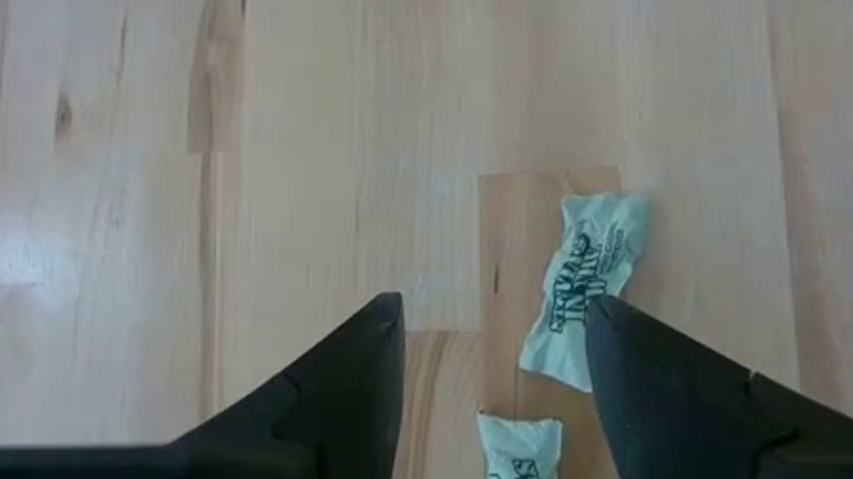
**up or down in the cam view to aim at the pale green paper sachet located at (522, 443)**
Down.

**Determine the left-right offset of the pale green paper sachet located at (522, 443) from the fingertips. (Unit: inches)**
Right by 0.5 inches.

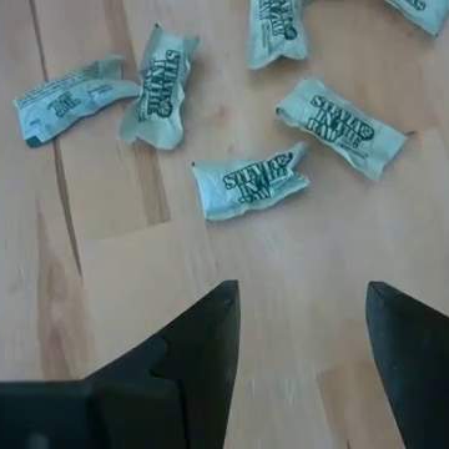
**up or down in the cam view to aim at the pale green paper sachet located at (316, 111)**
Up.

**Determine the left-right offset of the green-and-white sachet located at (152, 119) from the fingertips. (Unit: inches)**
Left by 2.5 inches.

